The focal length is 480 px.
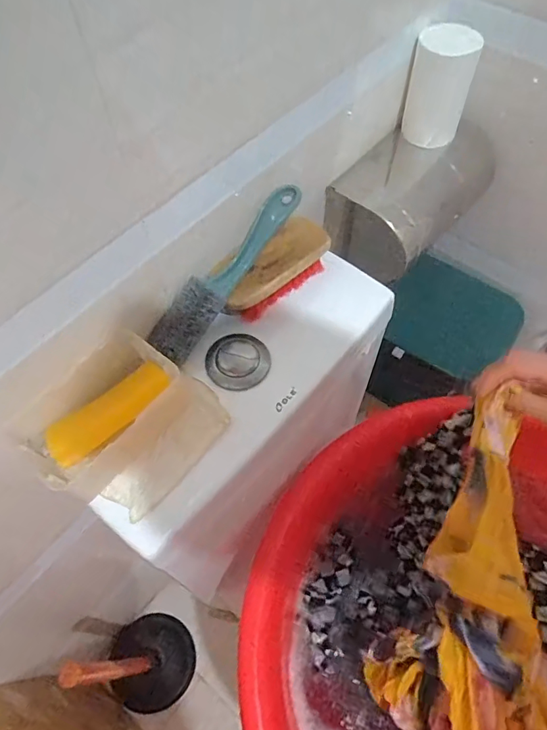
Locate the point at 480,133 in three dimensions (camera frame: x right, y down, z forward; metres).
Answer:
(0.263, -0.295, 0.611)

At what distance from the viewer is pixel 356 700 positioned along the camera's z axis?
509mm

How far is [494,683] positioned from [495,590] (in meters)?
0.07

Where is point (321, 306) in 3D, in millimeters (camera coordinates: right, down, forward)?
(49, -60, 490)

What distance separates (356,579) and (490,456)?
9.37 inches

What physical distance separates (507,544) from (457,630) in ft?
0.27

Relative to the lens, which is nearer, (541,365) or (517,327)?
(541,365)

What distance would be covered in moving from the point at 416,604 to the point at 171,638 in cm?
61.2

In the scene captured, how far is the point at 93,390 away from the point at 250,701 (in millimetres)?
324

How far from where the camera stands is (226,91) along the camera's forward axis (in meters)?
0.56

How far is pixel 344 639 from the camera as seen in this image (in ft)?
1.75

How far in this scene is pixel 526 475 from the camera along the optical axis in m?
0.66

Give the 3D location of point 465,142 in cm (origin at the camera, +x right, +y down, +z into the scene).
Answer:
(25.1, -29.1, 63.0)

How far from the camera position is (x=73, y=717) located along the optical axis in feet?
2.31

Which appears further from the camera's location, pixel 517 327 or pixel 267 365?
pixel 517 327

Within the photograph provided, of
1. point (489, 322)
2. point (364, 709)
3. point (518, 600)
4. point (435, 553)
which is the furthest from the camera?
point (489, 322)

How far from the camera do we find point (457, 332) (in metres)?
0.67

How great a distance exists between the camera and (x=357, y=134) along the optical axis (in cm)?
57.6

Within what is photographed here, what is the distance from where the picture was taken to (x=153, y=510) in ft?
1.28

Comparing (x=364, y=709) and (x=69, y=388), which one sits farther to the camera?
(x=364, y=709)

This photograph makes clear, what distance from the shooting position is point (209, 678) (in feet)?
3.13

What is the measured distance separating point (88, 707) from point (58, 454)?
65.6 cm

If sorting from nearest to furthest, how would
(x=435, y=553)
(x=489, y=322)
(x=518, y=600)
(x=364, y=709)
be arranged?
(x=518, y=600) < (x=435, y=553) < (x=364, y=709) < (x=489, y=322)
